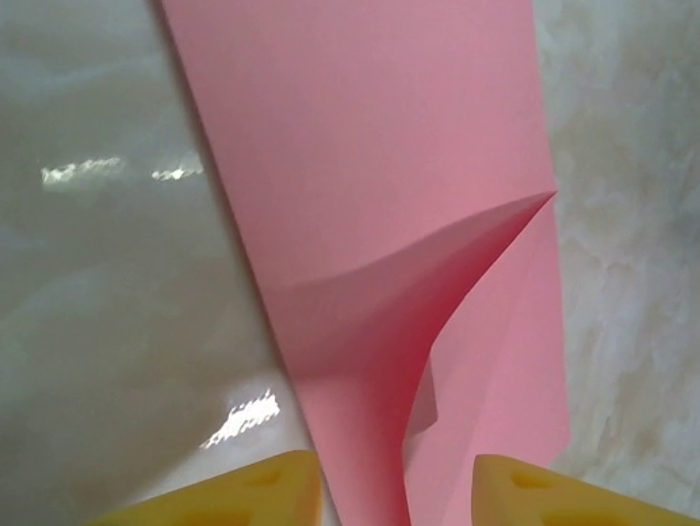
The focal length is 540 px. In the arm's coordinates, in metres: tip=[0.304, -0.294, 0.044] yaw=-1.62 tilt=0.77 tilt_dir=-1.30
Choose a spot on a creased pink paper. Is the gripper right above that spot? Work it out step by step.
Creased pink paper: pixel (375, 157)
Going straight down, the gripper lands at: (303, 418)
Gap right in the image: about 0.019 m
Gap up in the image: about 0.054 m
Image right, in the arm's axes = (cos(yaw), sin(yaw)) = (cos(-1.62), sin(-1.62)) = (-0.049, -0.999)
Image up, in the arm's axes = (-sin(yaw), cos(yaw)) = (0.999, -0.049)
Move = gap right * image right + gap up * image up = 0.019 * (-0.049, -0.999) + 0.054 * (0.999, -0.049) = (0.053, -0.022) m
New position = tip + move = (0.304, -0.294) + (0.053, -0.022) = (0.357, -0.316) m
Length of the move = sqrt(0.053^2 + (-0.022)^2) = 0.057 m
Lined up (within 0.02 m)? 0.057 >= 0.02, so no
